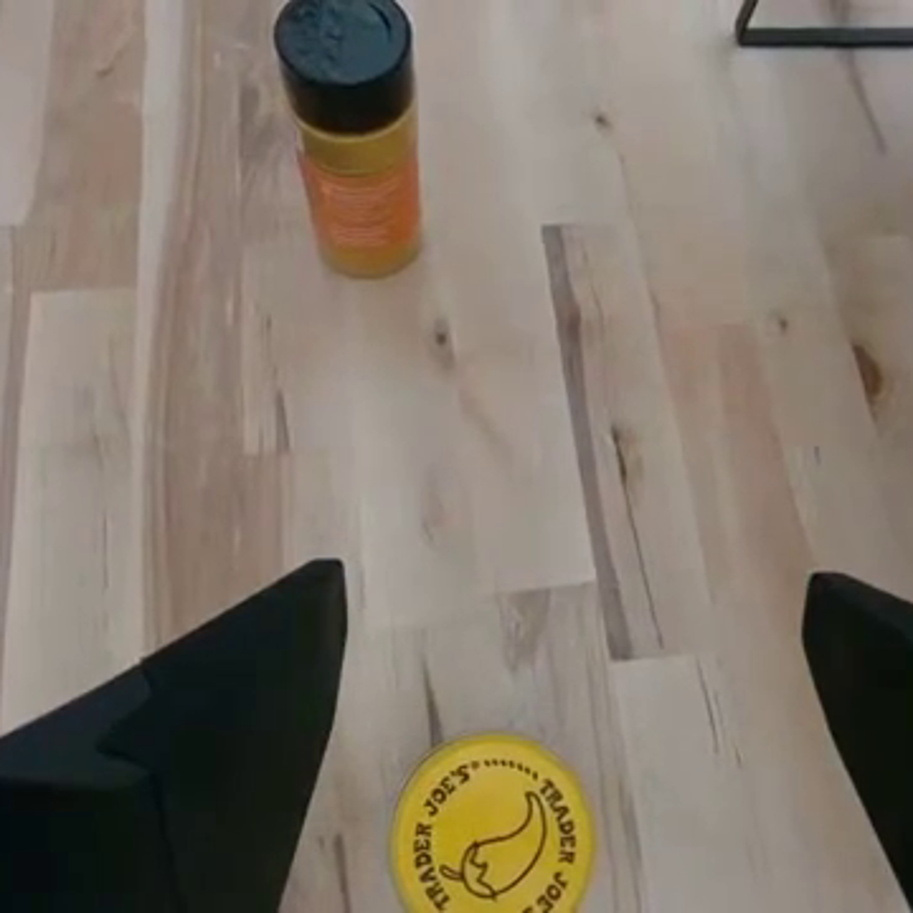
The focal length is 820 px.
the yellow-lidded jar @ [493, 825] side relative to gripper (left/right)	left
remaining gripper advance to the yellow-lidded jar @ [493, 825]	5 centimetres
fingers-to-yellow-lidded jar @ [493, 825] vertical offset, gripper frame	down 9 centimetres
